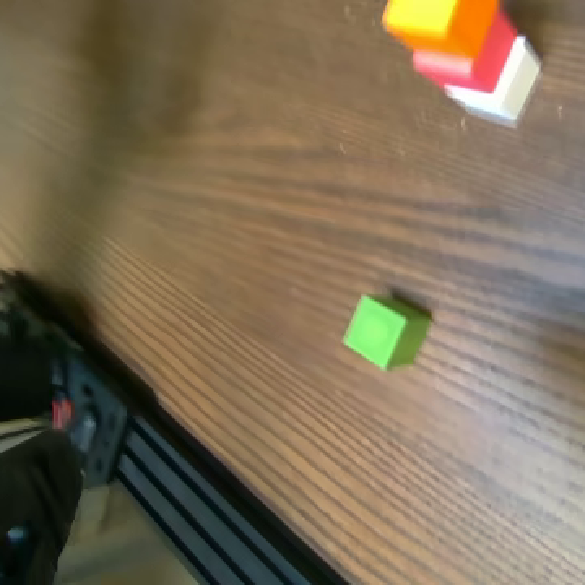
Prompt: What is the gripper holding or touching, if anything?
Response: Nothing that can be seen.

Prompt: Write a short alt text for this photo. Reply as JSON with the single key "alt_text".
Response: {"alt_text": "Colourful blocks on a brown wooden surface, with black equipment at the lower left"}

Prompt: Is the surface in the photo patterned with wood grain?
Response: Yes, it is.

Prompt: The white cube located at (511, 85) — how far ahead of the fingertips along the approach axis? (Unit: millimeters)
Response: ~156 mm.

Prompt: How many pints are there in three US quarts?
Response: There are six pints in three US quarts.

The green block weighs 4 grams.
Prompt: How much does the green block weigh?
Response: 4 grams

